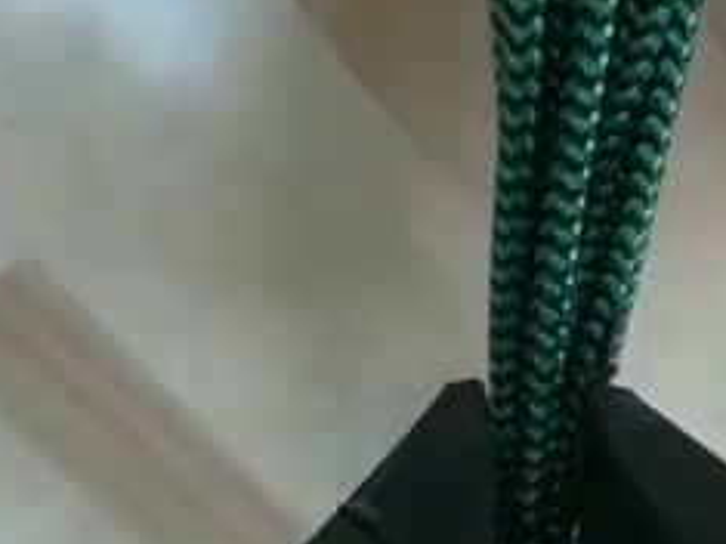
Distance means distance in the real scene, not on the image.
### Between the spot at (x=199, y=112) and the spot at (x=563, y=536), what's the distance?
Estimated: 6.4 cm.

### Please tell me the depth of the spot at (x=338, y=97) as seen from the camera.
12.2 cm or so.

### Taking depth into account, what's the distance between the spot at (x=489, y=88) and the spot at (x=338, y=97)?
I get 1.8 cm.

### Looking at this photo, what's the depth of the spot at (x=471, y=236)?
The spot at (x=471, y=236) sits about 12.8 cm away.

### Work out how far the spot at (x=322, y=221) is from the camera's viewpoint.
Close to 12.7 cm.

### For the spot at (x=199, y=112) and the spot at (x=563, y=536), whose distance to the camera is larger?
The spot at (x=199, y=112) is more distant.

